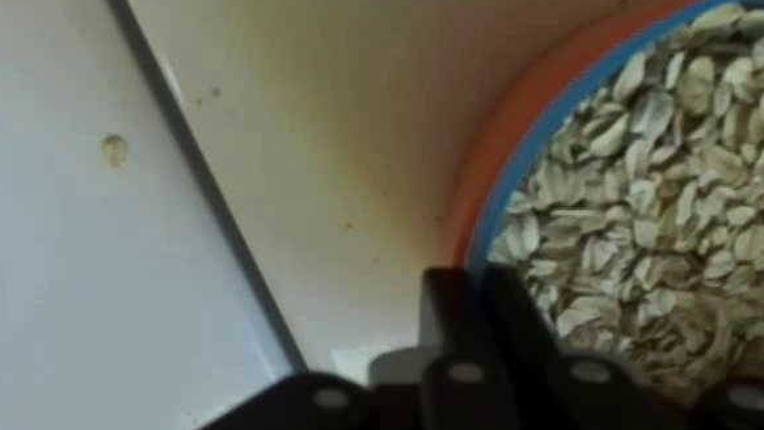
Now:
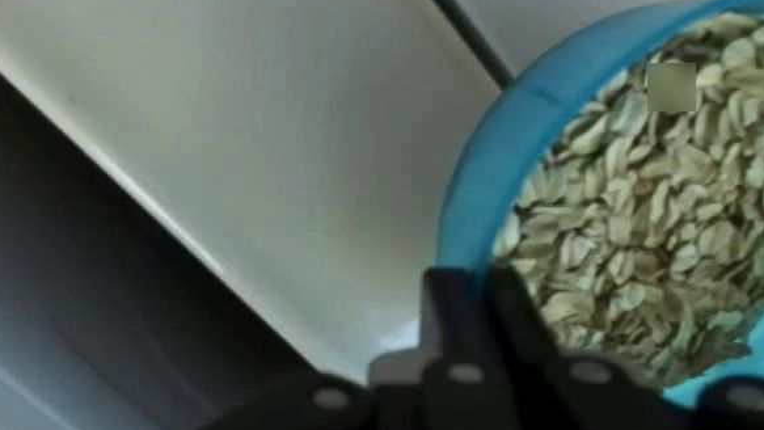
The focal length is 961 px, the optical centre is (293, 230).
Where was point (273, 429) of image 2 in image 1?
on the gripper
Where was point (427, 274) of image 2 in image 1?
on the gripper
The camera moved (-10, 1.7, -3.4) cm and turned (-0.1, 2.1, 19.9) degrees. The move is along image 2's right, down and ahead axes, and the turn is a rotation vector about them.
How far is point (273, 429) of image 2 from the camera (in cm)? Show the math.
Match in image 1: it moves with the camera, so can't triangulate
Depth ~ 11.3 cm
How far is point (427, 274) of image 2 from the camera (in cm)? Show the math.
Match in image 1: it moves with the camera, so can't triangulate
Depth ~ 16.8 cm
